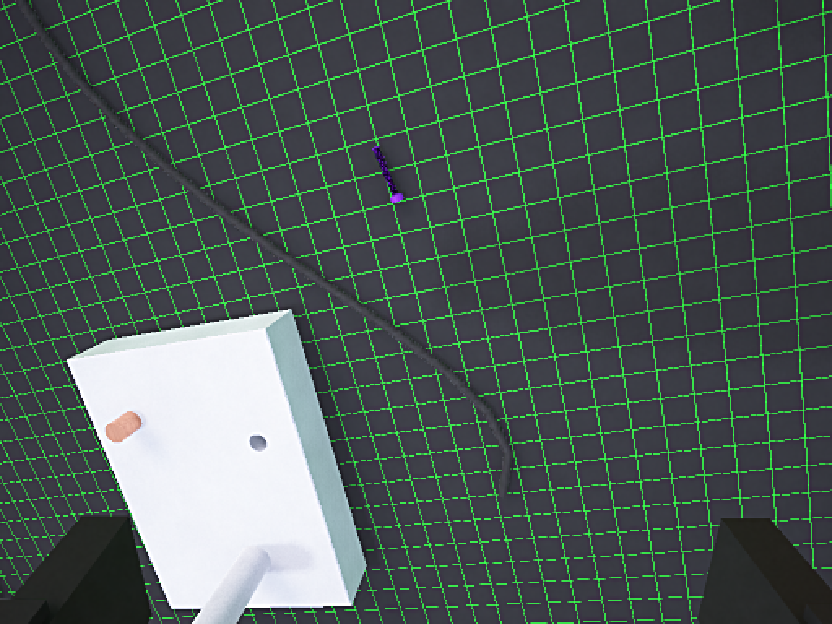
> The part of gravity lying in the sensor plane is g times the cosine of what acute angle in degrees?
69
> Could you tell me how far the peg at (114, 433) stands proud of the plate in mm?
10
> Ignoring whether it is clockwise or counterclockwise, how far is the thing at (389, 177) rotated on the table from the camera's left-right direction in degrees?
67
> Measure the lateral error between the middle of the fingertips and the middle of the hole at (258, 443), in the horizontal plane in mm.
94
